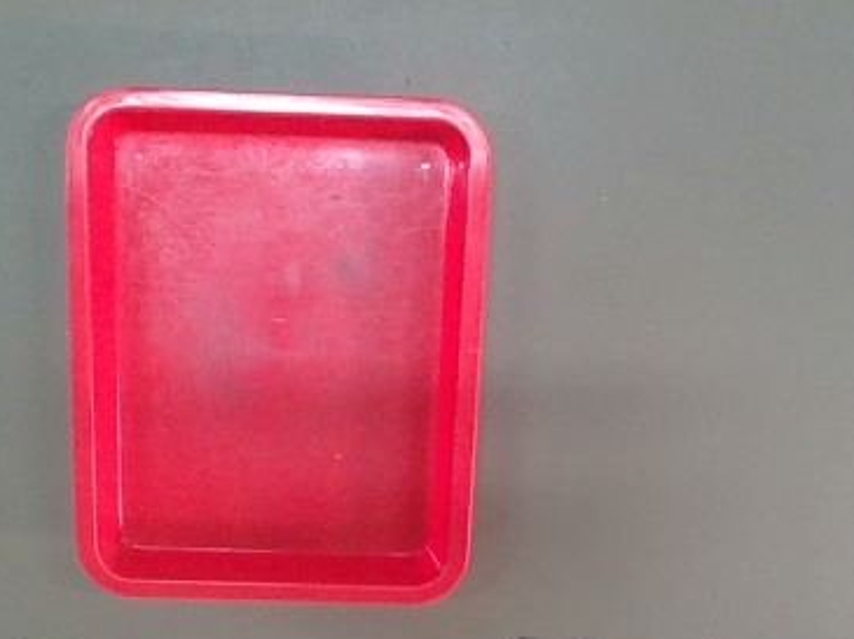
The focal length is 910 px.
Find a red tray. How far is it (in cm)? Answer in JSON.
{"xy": [279, 246], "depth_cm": 60.0}
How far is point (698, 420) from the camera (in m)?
0.628
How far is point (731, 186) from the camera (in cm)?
59.8
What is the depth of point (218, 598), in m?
0.620
